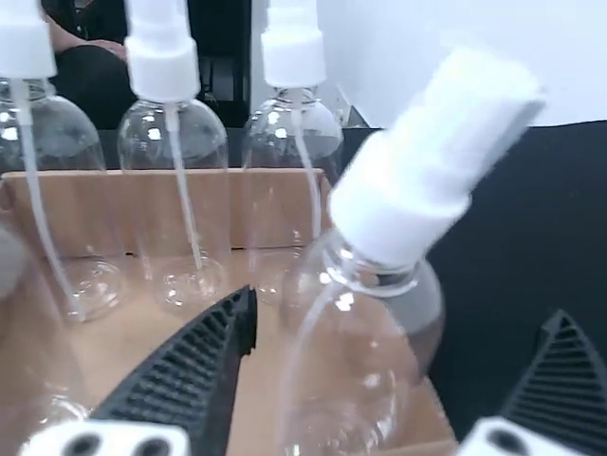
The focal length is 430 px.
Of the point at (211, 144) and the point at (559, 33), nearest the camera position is the point at (211, 144).
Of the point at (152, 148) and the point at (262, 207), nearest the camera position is the point at (152, 148).
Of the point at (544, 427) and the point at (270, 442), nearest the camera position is the point at (544, 427).
